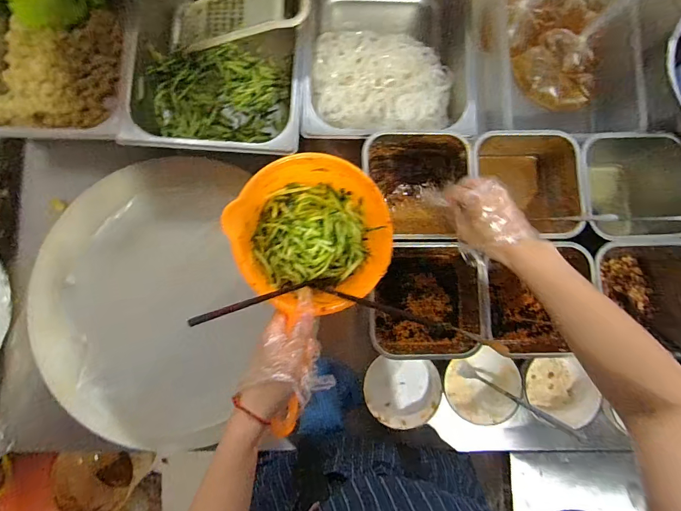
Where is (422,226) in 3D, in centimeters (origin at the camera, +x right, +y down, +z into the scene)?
(12.7, -4.6, 59.2)

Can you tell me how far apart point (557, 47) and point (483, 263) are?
0.408 m

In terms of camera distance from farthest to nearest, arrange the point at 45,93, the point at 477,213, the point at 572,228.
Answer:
1. the point at 45,93
2. the point at 572,228
3. the point at 477,213

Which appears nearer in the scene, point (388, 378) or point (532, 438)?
point (388, 378)

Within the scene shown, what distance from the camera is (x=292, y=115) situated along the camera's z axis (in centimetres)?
56.4

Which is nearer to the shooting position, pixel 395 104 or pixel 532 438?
pixel 395 104

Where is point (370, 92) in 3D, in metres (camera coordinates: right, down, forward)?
(0.050, -0.270, 0.623)

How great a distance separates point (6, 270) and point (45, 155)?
214mm

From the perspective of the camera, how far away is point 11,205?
25.10 inches

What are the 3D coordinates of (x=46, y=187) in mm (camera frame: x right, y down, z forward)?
(-539, -125, 685)

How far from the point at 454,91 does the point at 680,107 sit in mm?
313

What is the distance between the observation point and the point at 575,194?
0.566 metres

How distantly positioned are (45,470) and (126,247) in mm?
738

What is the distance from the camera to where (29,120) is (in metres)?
0.619

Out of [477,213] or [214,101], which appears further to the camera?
[214,101]

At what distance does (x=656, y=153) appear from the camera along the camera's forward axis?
0.596 metres

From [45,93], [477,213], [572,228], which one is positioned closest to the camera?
[477,213]

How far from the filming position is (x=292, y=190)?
0.514m

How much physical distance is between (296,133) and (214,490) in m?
0.453

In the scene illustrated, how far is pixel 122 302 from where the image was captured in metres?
0.622

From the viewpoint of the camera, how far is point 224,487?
357mm

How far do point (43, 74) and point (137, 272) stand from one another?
1.211 ft

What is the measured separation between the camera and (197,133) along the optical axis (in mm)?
631
